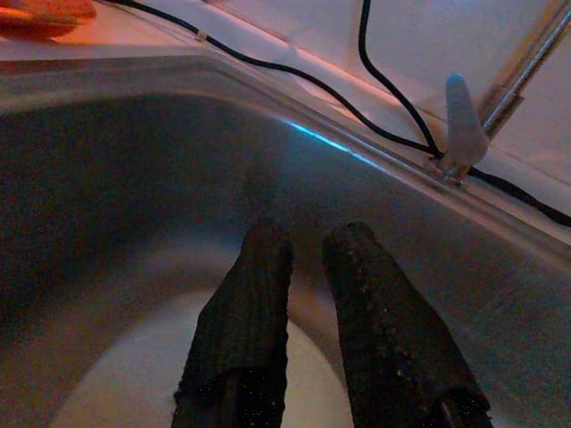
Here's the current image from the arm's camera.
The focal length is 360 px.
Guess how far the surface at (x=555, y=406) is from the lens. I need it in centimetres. 30.6
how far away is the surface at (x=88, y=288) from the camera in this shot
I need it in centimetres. 27.8
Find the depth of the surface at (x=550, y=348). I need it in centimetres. 30.6
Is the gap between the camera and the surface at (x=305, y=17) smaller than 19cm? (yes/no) no
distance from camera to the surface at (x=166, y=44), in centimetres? 35.4
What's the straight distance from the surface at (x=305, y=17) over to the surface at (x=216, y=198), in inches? 8.5
